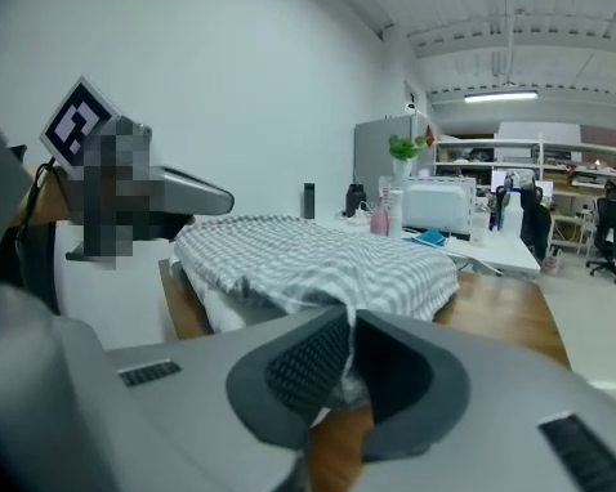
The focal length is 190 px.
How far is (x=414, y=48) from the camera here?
4.720ft

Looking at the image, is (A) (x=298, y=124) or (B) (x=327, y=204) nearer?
(A) (x=298, y=124)

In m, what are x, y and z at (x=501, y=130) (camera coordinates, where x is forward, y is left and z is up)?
(2.461, -4.261, 2.494)

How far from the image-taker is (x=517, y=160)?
2402mm

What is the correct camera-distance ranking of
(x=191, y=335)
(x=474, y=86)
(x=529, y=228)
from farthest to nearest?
(x=474, y=86) → (x=529, y=228) → (x=191, y=335)

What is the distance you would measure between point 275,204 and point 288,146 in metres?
0.359

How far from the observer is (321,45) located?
969 millimetres

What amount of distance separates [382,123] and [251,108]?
938mm

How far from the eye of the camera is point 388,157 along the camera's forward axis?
1.231m

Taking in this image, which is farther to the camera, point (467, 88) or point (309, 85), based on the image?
point (467, 88)

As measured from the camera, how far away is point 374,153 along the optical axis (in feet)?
4.308

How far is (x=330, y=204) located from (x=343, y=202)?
149mm

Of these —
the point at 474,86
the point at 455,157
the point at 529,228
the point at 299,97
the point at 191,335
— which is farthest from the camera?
the point at 455,157

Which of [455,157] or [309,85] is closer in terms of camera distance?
[309,85]

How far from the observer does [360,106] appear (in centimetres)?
138.5

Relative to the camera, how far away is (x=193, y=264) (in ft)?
1.195

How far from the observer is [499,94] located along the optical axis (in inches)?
54.80

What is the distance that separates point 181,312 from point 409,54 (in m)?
2.890

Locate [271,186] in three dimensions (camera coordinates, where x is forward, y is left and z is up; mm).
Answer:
(1083, 217, 335)

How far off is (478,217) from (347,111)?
1.312 m

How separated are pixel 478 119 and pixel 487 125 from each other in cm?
52.0

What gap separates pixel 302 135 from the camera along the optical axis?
1119 mm

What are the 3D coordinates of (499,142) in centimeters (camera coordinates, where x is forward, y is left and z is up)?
(193.2, -314.2, 166.3)
